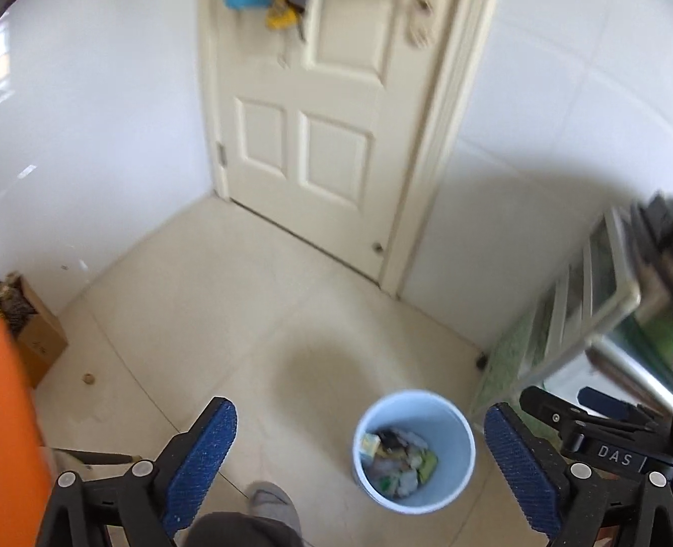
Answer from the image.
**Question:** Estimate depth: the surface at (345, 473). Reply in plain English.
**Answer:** The surface at (345, 473) appears at a camera distance of 0.74 m.

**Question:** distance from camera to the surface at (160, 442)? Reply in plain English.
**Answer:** Along the camera's viewing axis, the surface at (160, 442) is 0.73 m out.

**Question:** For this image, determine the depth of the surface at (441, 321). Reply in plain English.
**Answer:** The distance between the lens and the surface at (441, 321) is 1.07 m.

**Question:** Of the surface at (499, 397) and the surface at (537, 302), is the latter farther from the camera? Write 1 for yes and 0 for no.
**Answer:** 1

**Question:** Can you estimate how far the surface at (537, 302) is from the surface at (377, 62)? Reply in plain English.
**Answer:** Going straight from the surface at (377, 62) to the surface at (537, 302) covers 0.73 m.

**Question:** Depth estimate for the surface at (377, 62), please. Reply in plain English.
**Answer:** In camera coordinates, the surface at (377, 62) has a depth of 0.65 m.

